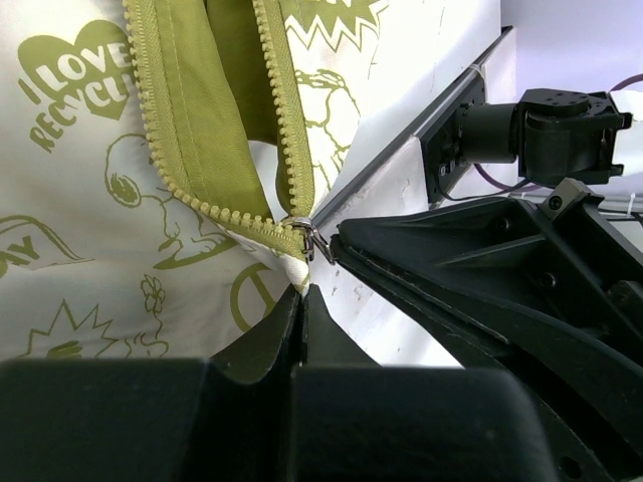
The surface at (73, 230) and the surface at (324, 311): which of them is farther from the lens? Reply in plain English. I'd go with the surface at (73, 230).
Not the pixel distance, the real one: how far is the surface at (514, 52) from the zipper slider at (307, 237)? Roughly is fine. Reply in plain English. Estimated: 0.64 meters.
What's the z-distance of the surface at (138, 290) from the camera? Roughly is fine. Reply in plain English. Close to 0.17 meters.
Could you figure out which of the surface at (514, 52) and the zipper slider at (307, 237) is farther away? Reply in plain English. That would be the surface at (514, 52).
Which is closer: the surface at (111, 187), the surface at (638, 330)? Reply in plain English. The surface at (638, 330) is nearer.
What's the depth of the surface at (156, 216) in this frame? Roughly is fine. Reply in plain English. Depth: 0.17 meters.
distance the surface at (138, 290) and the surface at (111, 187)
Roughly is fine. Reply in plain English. ~0.05 meters
